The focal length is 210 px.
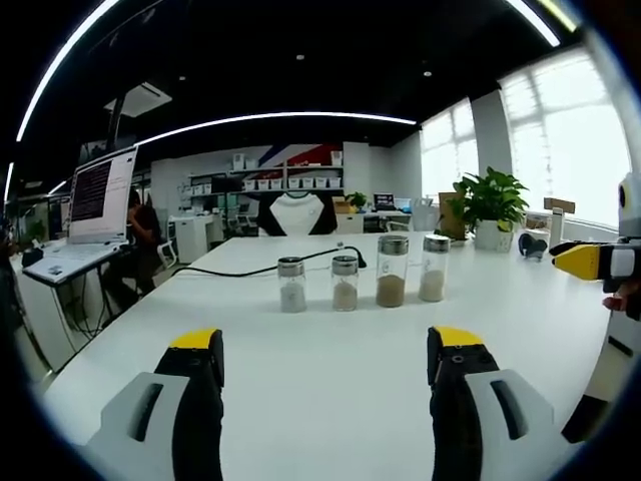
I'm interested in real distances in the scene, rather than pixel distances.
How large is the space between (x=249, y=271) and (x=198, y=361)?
1.646ft

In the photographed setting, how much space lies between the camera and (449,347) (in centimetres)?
7.4

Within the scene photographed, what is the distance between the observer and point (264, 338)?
26.2 centimetres

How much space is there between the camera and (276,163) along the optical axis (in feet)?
16.190

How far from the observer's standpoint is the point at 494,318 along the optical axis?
0.256 meters

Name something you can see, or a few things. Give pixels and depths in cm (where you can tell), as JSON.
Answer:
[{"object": "black cable", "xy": [237, 274]}, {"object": "open laptop", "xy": [95, 205]}, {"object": "white worktop", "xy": [321, 401], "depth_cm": 15.9}]

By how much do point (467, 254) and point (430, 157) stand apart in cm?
359.4

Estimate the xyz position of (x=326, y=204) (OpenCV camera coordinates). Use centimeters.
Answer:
(-0.4, -20.0, 124.5)

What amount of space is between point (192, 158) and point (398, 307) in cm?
604.6

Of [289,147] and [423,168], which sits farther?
[289,147]

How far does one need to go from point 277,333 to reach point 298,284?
3.48 inches

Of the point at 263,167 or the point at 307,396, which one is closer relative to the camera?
the point at 307,396

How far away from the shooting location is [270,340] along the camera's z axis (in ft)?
0.849

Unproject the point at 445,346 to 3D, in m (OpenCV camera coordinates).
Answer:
(0.053, 0.048, 0.075)

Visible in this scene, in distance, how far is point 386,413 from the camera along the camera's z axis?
137 millimetres

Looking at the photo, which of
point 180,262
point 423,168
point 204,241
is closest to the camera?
point 180,262

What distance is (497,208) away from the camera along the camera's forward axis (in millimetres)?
650

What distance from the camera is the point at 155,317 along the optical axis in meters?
0.263
